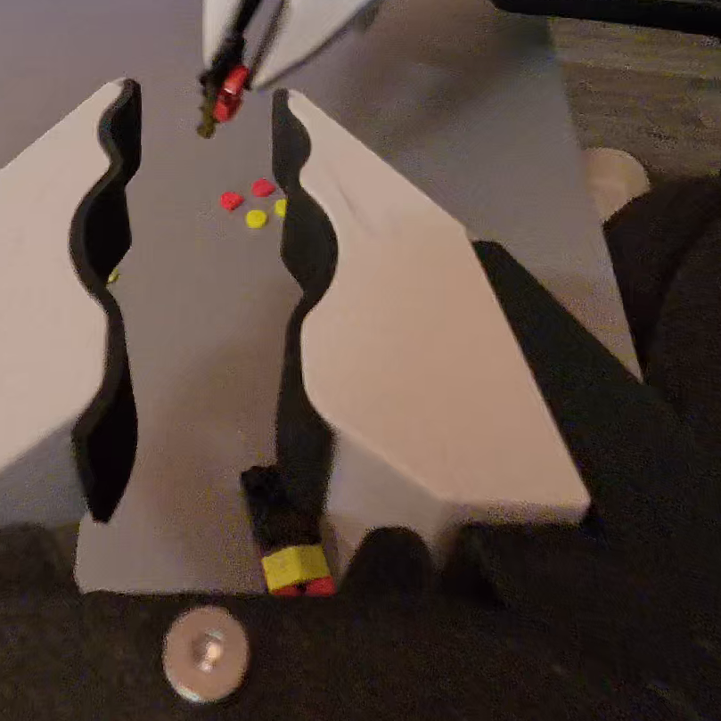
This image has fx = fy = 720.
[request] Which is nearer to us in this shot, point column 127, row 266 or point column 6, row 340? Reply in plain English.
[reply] Point column 6, row 340 is nearer the lens.
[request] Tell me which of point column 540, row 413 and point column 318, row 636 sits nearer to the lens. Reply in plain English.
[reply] Point column 318, row 636 is nearer the lens.
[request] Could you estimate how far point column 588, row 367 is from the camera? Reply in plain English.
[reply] Maybe 86 millimetres.
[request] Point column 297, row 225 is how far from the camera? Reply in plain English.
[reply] Its depth is about 106 millimetres.
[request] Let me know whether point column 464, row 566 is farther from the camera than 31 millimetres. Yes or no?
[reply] Yes
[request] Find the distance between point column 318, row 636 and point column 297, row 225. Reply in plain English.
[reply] Approximately 62 millimetres.
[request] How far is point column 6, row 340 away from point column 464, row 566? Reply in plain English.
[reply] approx 50 millimetres
